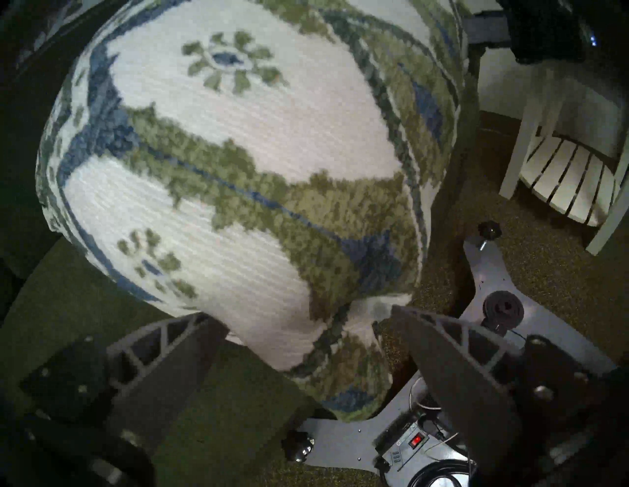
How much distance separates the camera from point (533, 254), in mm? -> 665 mm.
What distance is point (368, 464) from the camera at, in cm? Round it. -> 42 cm.
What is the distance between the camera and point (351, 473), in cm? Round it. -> 48 cm.
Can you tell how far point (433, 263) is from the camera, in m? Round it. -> 0.73 m.
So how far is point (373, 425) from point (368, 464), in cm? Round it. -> 8 cm.
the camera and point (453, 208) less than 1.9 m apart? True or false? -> True.
